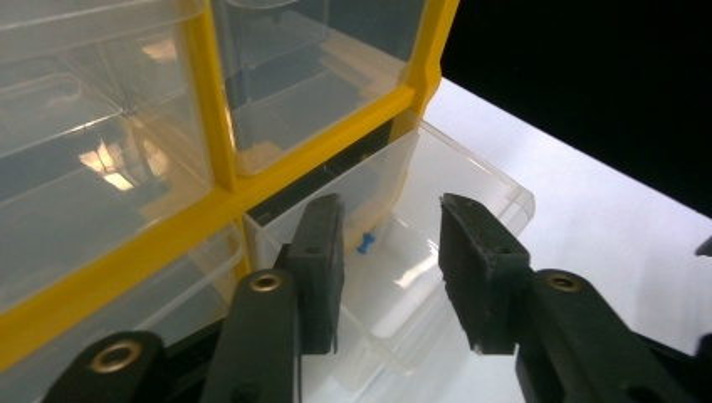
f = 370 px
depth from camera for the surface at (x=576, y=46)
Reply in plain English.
Approximately 64.5 centimeters.
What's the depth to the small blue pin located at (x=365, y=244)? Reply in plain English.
Around 24.2 centimeters.
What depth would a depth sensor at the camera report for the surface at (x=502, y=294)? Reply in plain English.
Approximately 6.7 centimeters.
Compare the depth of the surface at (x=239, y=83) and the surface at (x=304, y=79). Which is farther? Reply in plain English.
Probably the surface at (x=304, y=79).
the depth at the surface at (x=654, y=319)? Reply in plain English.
Close to 27.3 centimeters.
